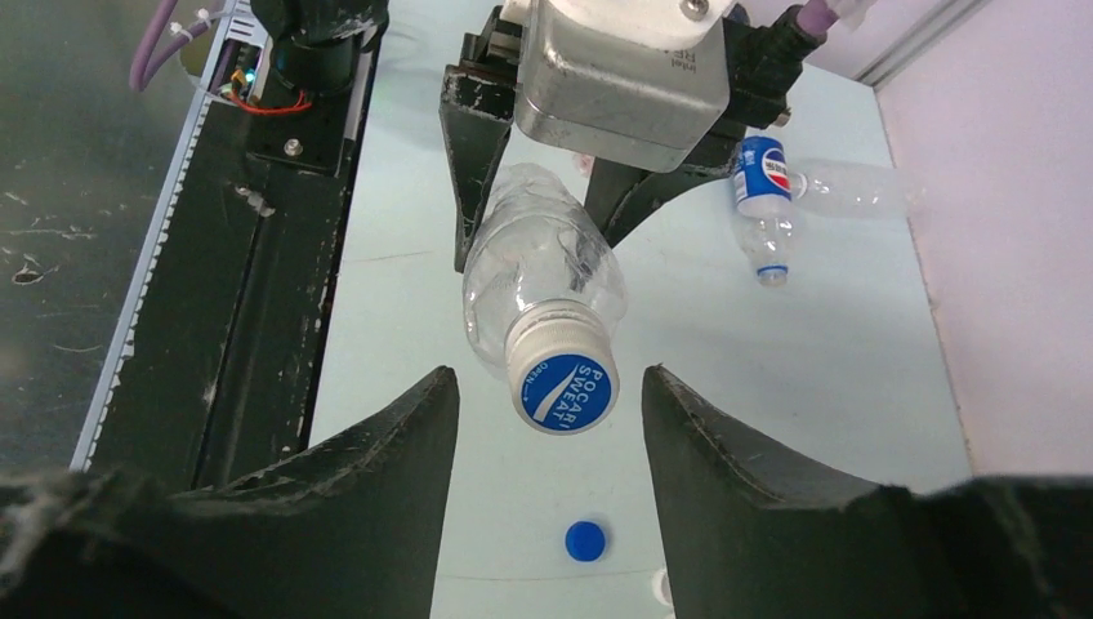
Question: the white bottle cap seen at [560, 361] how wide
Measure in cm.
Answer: 2.7 cm.

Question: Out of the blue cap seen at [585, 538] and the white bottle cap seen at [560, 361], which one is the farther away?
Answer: The blue cap.

